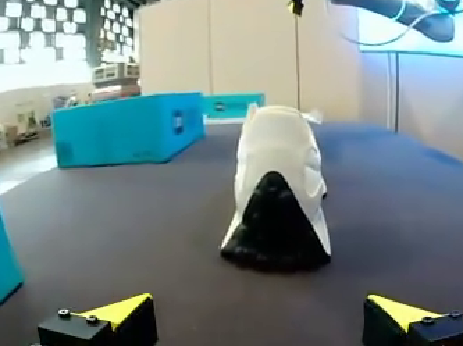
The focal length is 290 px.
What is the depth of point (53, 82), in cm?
530.5
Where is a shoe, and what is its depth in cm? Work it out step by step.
Location: (275, 193)
Opposite edges: (275, 106), (275, 268)
Size in the image = 268 - 106 = 162 px
Physical size: about 12.3 cm
Distance = focal length * physical size / size in the image = 290 * 12.3 / 162 = 22.0 cm
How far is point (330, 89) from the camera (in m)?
2.273
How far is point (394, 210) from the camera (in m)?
0.326
